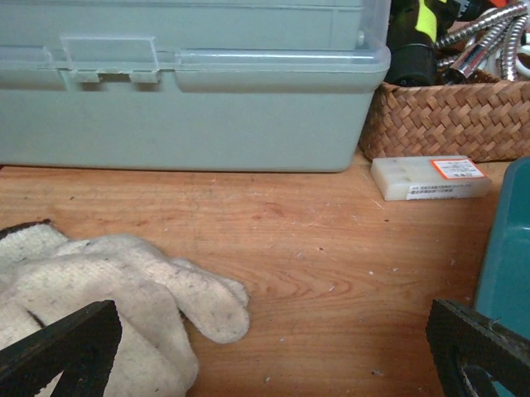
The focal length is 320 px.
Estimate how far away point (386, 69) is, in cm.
25.2
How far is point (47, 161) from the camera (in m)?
0.322
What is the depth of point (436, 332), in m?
0.090
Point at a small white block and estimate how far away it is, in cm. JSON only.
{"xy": [426, 178], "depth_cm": 29.4}
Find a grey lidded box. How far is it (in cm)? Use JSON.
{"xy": [190, 99], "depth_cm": 26.8}
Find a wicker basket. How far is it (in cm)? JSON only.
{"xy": [439, 116], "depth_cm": 29.9}
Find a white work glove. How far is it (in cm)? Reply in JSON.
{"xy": [108, 289], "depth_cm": 17.4}
